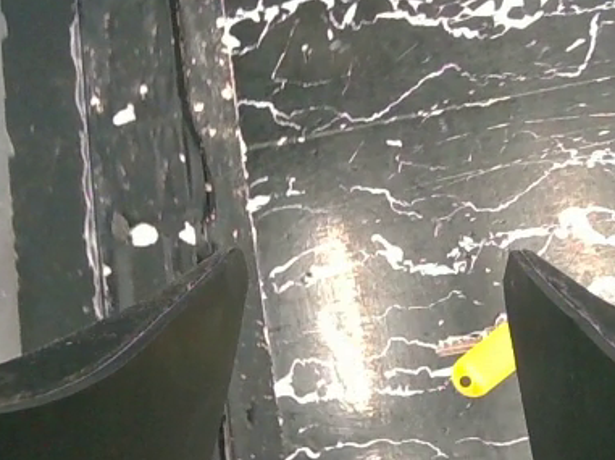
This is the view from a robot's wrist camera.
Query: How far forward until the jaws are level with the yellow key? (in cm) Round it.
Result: Roughly 6 cm.
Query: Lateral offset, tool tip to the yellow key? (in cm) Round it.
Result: For the yellow key: 6 cm to the right.
